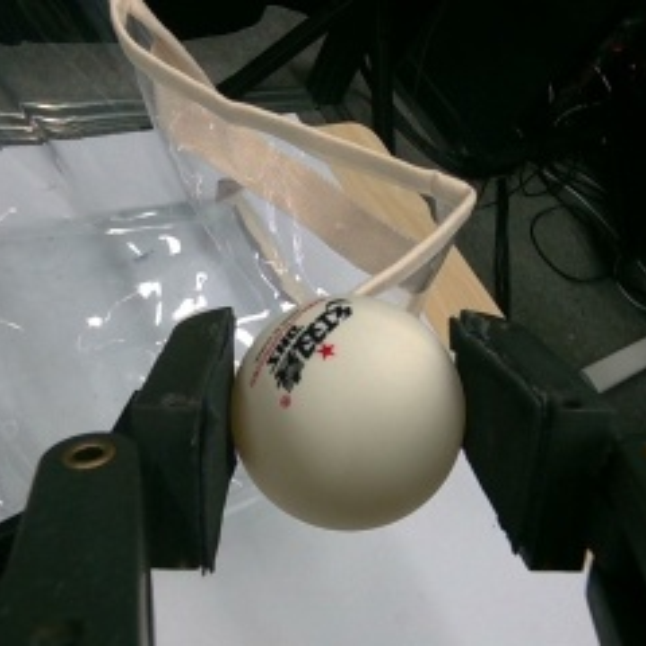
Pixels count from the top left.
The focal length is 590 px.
Compared to 0.02 metres, is the white table tennis ball at pixel (x=348, y=399) wider? Write 1 for yes and 0 for no.
Answer:
1
